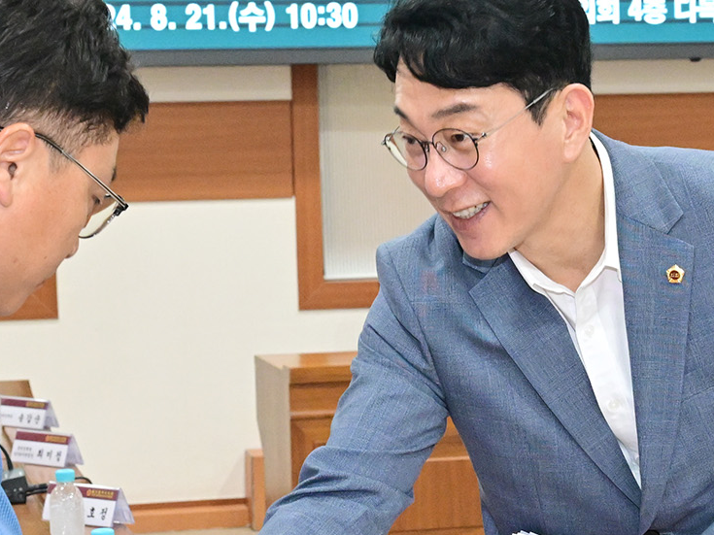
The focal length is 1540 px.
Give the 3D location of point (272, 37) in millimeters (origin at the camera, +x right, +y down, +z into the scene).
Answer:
(-329, -887, 5973)

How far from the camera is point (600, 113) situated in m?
6.59

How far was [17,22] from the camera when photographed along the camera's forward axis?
123cm

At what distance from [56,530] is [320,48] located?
3.32 metres

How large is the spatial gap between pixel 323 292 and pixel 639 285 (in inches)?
185

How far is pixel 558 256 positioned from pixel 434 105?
24cm

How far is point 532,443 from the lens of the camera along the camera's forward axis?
179cm

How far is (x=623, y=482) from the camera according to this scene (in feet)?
5.82

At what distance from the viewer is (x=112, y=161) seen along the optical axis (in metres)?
1.33

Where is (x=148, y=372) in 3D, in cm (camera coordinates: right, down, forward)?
(-86, 43, 629)

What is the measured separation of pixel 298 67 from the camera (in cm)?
638

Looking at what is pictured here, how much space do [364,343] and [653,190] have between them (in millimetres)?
398

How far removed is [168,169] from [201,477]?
1.28 m

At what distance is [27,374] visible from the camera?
20.2 feet

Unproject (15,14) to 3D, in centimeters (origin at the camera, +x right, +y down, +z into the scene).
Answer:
(-27, -20, 123)

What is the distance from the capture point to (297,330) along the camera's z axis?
644 centimetres

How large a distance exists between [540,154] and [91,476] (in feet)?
15.4

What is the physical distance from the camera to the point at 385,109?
21.4ft
